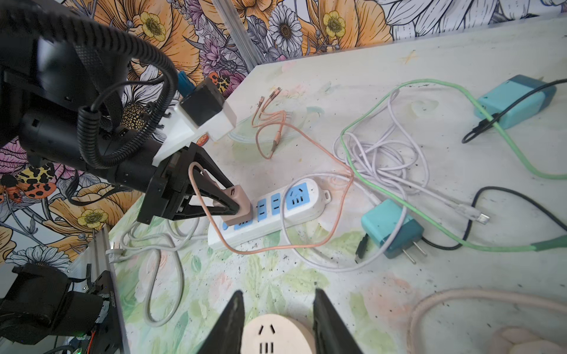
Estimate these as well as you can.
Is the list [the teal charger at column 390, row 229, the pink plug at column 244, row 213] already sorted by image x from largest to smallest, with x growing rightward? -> Yes
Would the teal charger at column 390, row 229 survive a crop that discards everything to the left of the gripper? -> Yes
